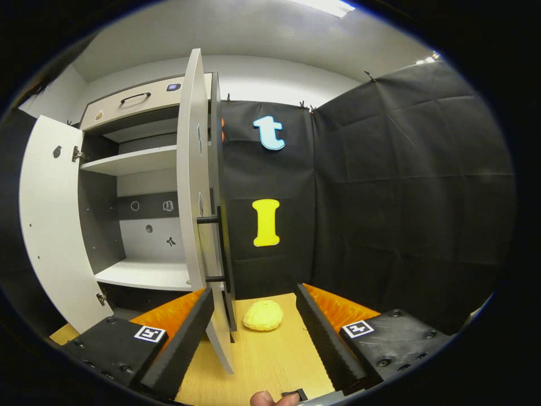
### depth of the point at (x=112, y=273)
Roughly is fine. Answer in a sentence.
The point at (x=112, y=273) sits about 43 cm away.

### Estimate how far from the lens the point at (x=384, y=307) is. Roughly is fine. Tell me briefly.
Depth: 65 cm.

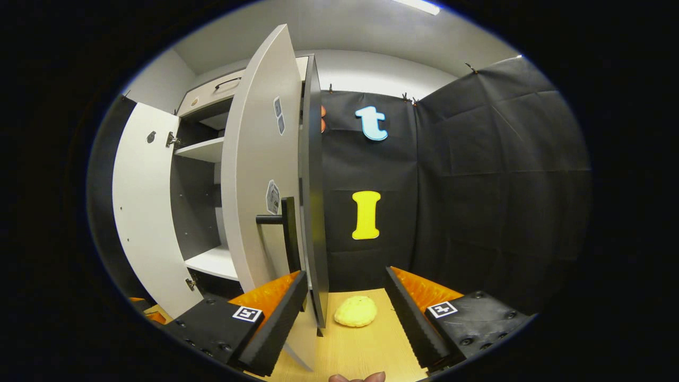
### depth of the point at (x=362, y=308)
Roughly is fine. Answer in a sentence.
The point at (x=362, y=308) sits about 53 cm away.

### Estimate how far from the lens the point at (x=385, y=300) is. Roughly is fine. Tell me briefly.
Depth: 69 cm.

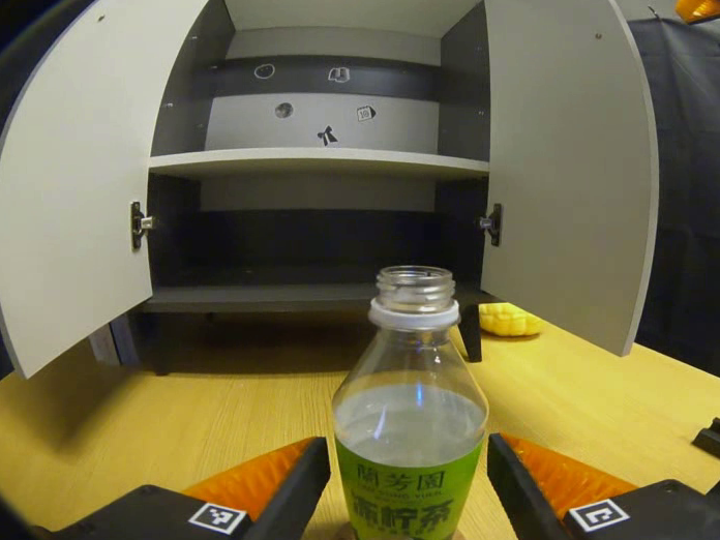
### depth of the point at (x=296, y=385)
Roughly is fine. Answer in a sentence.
The point at (x=296, y=385) sits about 42 cm away.

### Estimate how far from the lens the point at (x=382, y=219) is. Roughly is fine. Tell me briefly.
Depth: 66 cm.

